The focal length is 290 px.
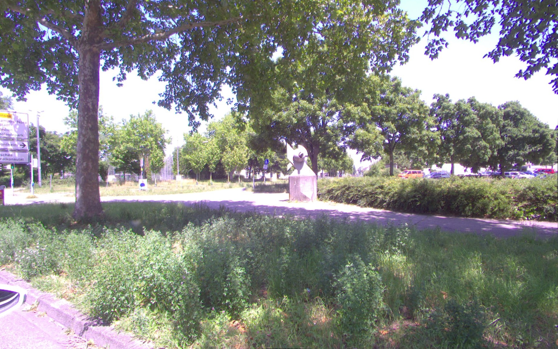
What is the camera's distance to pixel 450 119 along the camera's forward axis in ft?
100

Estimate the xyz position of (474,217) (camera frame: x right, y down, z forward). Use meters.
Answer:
(6.57, 1.21, 9.63)

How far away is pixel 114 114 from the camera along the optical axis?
50.4 m

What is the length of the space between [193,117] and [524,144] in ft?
121

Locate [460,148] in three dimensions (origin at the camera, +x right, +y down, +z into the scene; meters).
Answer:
(18.74, -3.12, 29.50)

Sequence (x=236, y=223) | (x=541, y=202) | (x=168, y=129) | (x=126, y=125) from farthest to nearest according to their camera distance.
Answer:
(x=168, y=129) > (x=126, y=125) > (x=541, y=202) > (x=236, y=223)

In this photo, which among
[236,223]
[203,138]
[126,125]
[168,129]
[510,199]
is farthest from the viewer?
[203,138]

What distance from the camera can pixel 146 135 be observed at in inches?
2109

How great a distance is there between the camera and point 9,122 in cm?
1470

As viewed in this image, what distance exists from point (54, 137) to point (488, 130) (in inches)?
2674

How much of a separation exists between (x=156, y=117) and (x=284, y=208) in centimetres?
4918

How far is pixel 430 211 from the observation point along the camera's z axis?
10253 mm

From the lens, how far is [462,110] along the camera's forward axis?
28.9 meters

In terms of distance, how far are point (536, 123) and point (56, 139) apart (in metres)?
73.9

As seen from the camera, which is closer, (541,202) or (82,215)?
(82,215)

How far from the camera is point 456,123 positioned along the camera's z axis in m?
34.2

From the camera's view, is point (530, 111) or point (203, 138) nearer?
point (530, 111)

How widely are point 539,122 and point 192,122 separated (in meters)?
38.8

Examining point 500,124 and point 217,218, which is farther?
point 500,124

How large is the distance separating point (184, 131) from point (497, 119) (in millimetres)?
54844

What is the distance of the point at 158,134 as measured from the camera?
53.9 m

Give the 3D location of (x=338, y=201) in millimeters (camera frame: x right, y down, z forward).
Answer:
(3098, 1084, 15072)

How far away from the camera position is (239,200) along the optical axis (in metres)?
18.4
